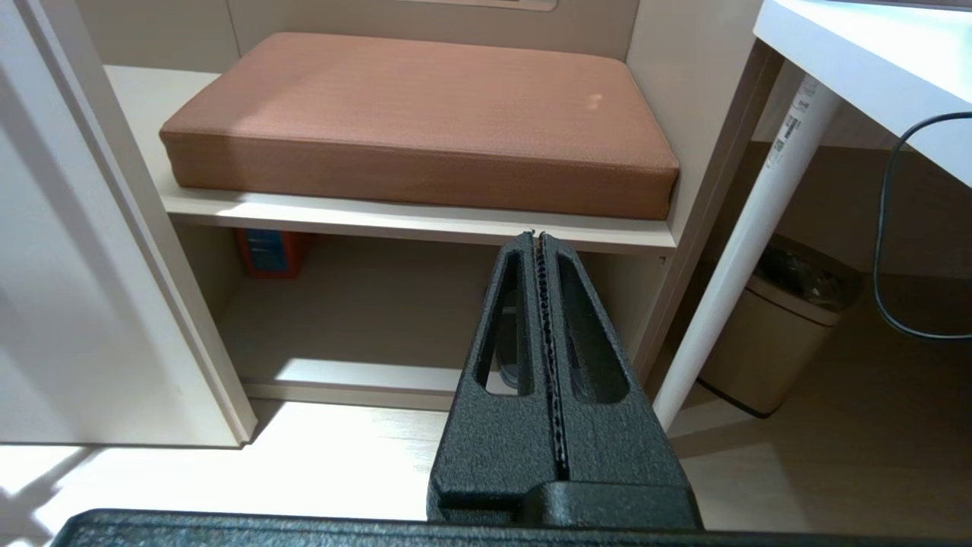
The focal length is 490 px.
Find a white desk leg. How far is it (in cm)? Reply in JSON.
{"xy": [815, 99], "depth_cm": 43.8}
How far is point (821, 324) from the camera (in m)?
0.772
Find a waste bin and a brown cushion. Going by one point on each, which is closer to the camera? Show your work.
Waste bin: pixel (801, 291), depth ≈ 78.3 cm
Brown cushion: pixel (342, 116), depth ≈ 66.5 cm
Compare the depths: 66.5 < 78.3
Answer: brown cushion
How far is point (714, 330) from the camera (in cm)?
62.8
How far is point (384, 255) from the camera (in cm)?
112.2
